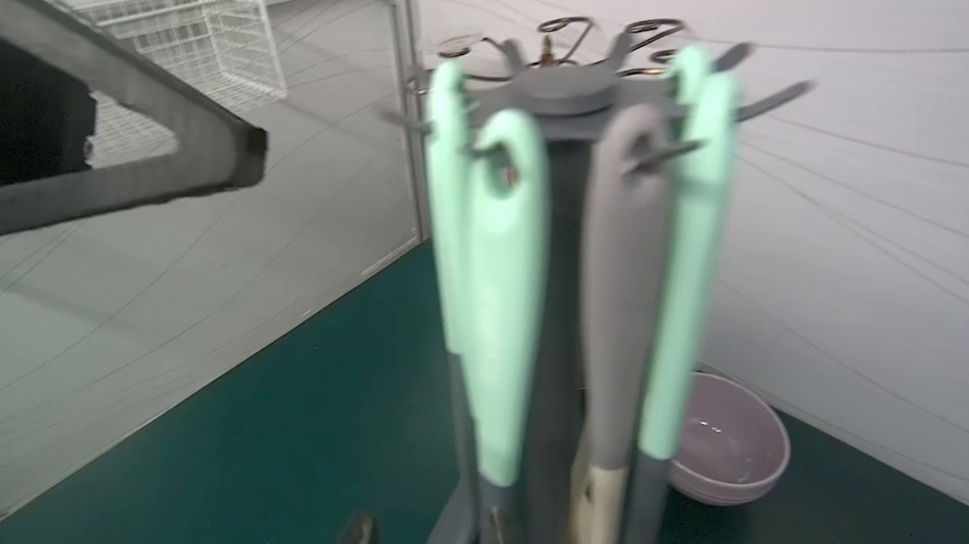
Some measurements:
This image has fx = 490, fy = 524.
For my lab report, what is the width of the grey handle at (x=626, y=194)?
0.8 in
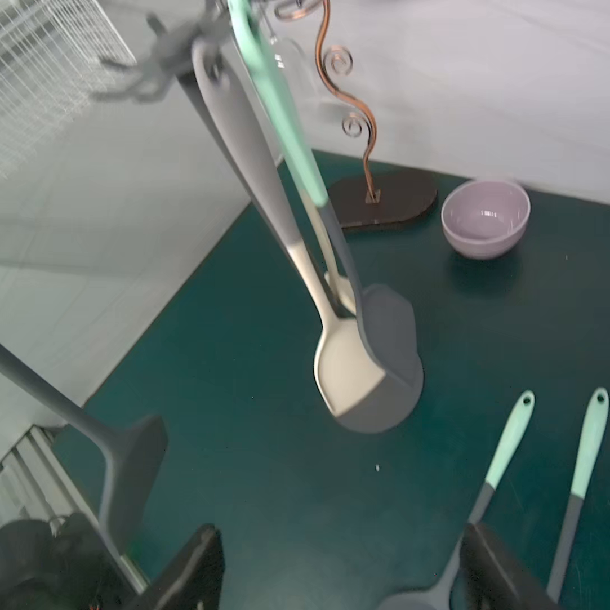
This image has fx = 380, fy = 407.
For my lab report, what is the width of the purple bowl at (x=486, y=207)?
4.7 in
